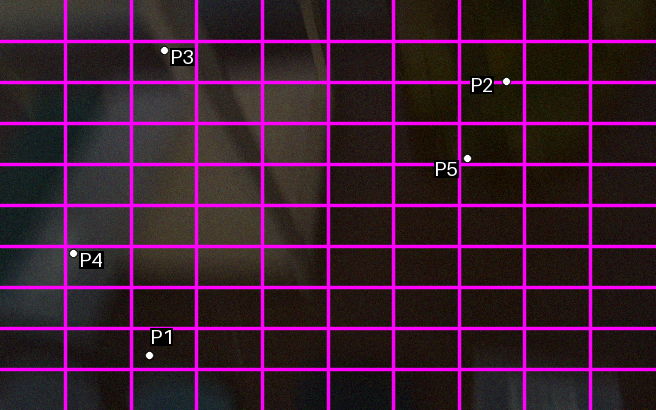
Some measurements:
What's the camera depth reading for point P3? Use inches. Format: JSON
{"result_in": 6.4}

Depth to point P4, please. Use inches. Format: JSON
{"result_in": 13.1}

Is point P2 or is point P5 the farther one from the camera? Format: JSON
{"result": "point P5"}

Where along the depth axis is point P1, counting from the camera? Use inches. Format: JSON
{"result_in": 12.7}

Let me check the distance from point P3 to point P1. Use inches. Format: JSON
{"result_in": 9.3}

